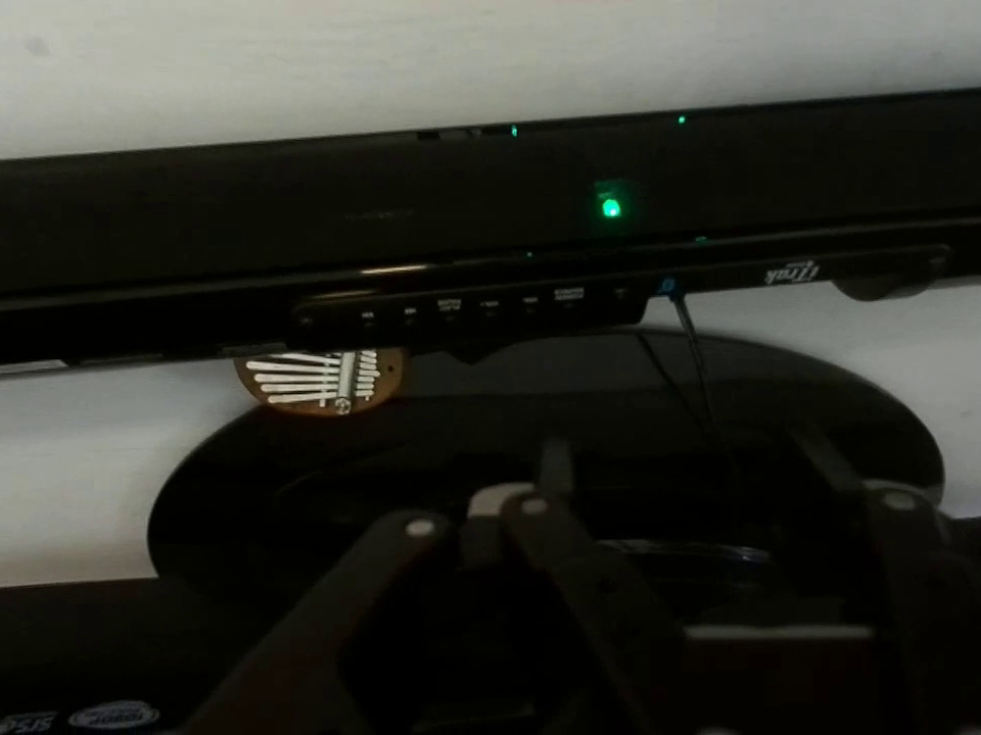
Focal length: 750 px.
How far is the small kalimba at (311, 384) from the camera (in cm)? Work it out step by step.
Physical size ≈ 6.4 cm
Edge pixels: (246, 388), (402, 380)
Size in the image = √((402 - 246)² + (388 - 380)²) = 156 px
Distance from the camera = focal length · physical size / size in the image = 750 · 6.4 / 156 = 30.8 cm
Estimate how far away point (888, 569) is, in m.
0.10
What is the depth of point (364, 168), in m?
0.25
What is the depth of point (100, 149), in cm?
28.2
